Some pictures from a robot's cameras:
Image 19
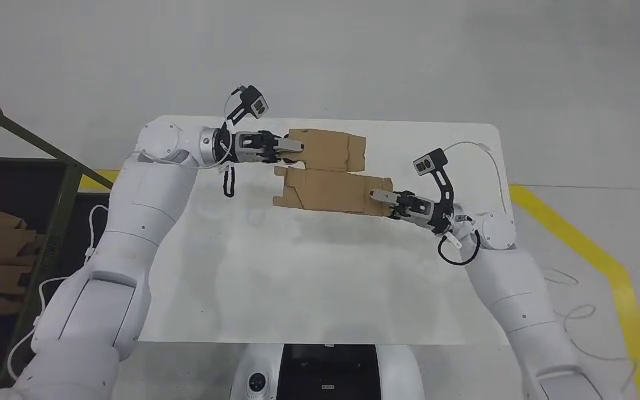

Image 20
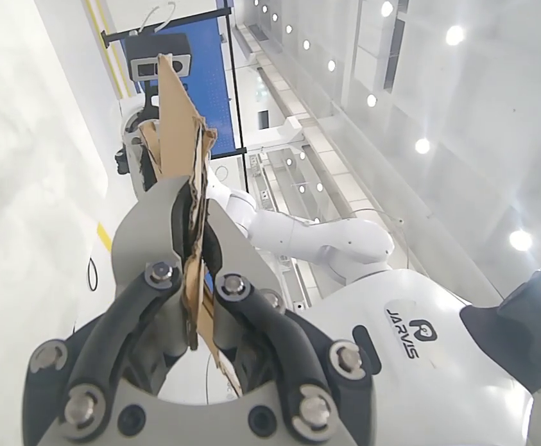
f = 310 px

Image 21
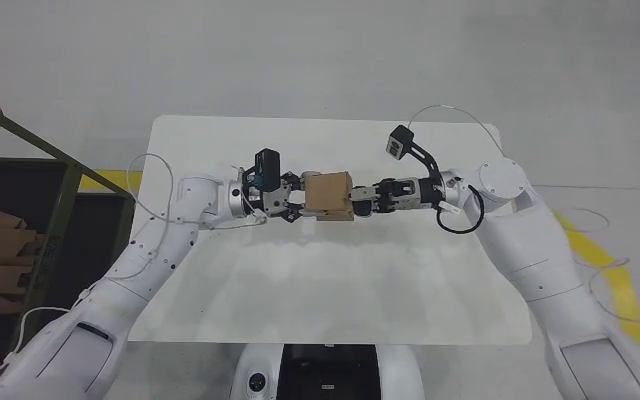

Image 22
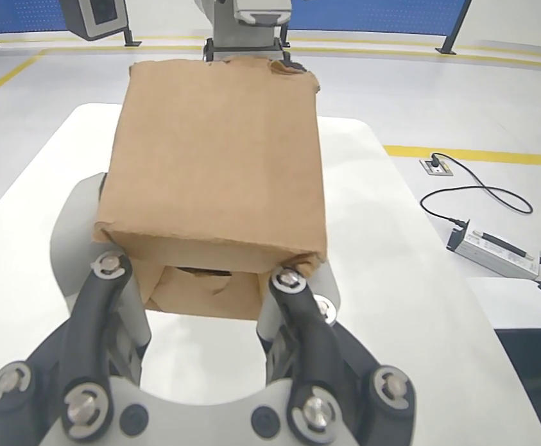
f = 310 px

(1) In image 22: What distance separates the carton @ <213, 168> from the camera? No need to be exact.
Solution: The carton @ <213, 168> has a depth from the camera of 0.1 m.
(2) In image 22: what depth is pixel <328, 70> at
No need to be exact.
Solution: In camera coordinates, pixel <328, 70> has a depth of 2.5 m.
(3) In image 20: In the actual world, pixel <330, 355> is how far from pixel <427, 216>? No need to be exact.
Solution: distance from pixel <330, 355> to pixel <427, 216> is roughly 5.9 m
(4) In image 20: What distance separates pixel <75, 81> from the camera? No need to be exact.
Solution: The distance from the camera to pixel <75, 81> is 1.8 m.
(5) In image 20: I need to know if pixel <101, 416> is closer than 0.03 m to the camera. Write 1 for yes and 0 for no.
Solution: 0
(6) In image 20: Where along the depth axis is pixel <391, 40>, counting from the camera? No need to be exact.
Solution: The distance from the camera to pixel <391, 40> is 5.2 m.
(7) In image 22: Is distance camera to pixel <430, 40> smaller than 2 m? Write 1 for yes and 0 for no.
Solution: 0
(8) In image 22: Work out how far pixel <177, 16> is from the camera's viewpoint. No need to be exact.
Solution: The distance from the camera to pixel <177, 16> comes out to 2.5 m.
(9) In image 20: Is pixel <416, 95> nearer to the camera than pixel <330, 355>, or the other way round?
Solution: Weighing pixel <330, 355> against pixel <416, 95> for camera distance, the nearer is pixel <330, 355>.
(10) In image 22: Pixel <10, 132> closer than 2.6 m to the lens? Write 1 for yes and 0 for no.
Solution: 1
